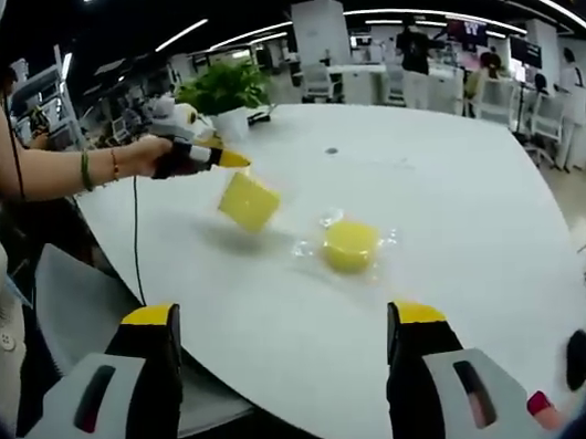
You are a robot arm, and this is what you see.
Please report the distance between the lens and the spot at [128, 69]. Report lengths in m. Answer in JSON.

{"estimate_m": 3.58}

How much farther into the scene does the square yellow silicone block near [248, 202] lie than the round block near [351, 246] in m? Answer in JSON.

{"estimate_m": 0.07}

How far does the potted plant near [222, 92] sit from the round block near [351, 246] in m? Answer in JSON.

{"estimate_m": 0.71}

